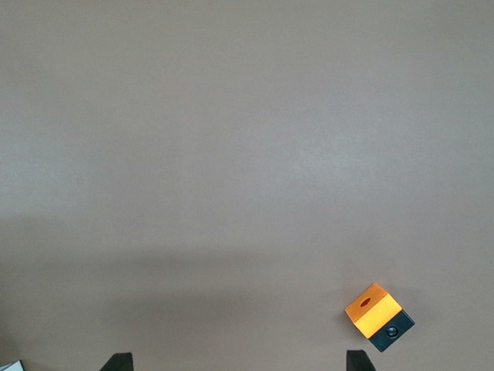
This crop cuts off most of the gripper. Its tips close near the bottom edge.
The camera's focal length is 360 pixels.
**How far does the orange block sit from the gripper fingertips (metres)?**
Around 0.437 metres.

